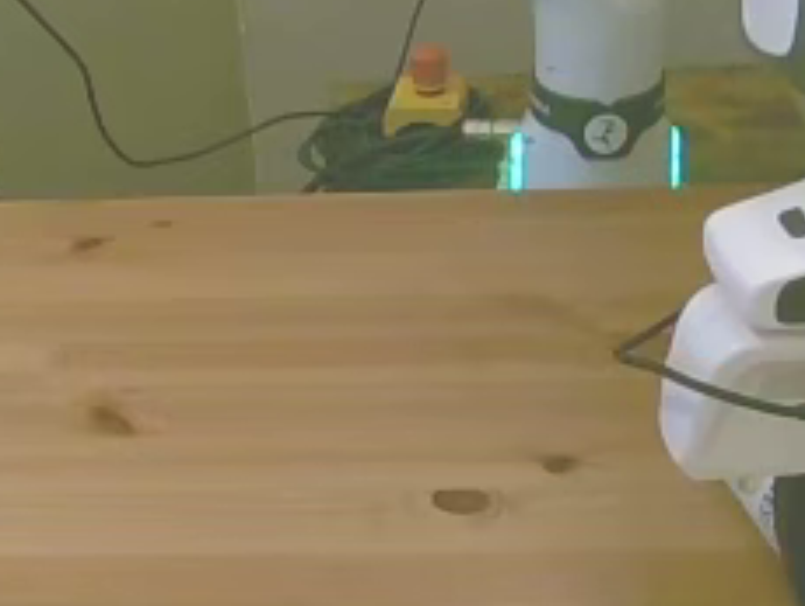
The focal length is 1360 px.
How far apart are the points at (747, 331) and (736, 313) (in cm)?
1.1
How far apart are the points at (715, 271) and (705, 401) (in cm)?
5.1
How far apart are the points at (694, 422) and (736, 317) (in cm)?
4.7
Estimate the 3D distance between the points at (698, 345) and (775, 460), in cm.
6.5
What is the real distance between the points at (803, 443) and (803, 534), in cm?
5.4
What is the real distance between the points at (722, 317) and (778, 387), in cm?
4.0
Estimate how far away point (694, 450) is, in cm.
54.9
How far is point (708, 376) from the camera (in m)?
0.527
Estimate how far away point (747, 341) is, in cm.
51.8
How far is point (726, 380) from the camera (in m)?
0.530
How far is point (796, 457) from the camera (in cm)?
55.6
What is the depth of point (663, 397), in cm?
56.4
